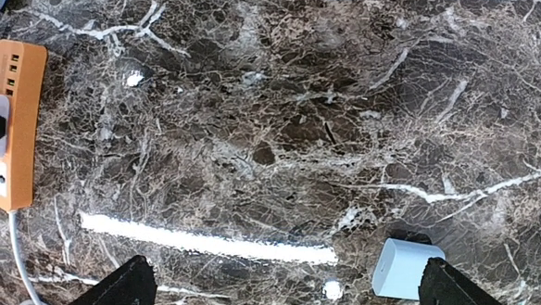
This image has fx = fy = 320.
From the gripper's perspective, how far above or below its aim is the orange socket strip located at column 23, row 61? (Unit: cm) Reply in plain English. Move 4.2 cm up.
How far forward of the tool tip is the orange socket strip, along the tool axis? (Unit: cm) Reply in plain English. The orange socket strip is 14.8 cm ahead.
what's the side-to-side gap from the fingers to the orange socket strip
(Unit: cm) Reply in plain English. Something like 23.4 cm left.
